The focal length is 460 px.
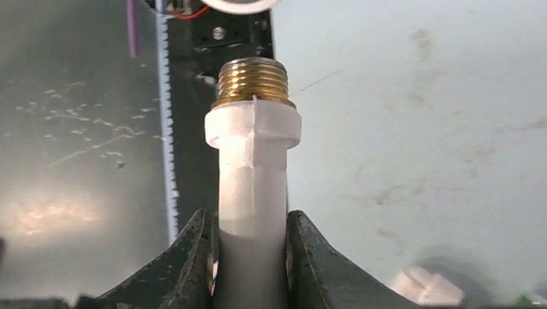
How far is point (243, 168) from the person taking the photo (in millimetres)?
121

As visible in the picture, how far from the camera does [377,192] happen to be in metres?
0.50

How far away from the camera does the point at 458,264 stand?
0.48m

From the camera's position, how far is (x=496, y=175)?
48.0cm

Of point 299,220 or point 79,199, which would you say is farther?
point 79,199

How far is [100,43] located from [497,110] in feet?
1.57

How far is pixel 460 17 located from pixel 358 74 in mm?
123

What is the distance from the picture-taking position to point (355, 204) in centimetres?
50.6

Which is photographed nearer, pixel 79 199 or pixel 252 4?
pixel 252 4

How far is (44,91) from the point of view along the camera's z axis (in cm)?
60.0

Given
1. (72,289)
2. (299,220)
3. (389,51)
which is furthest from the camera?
(72,289)

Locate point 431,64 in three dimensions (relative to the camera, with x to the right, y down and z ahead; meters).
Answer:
(0.170, -0.097, 0.506)

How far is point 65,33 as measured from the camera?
60.3cm

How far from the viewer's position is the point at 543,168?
18.56 inches

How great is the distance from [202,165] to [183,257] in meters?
0.45

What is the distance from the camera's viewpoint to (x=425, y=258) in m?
0.48

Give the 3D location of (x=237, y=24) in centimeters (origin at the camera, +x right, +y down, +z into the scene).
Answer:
(-4.4, -15.5, 55.0)

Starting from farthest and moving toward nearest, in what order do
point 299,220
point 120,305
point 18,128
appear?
point 18,128 > point 299,220 > point 120,305

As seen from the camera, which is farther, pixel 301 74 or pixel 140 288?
pixel 301 74

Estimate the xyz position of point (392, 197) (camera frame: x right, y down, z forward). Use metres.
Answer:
(0.127, 0.046, 0.499)

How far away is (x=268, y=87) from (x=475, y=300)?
0.43 metres

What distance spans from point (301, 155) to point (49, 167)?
328mm

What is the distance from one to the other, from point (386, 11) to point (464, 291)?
311mm
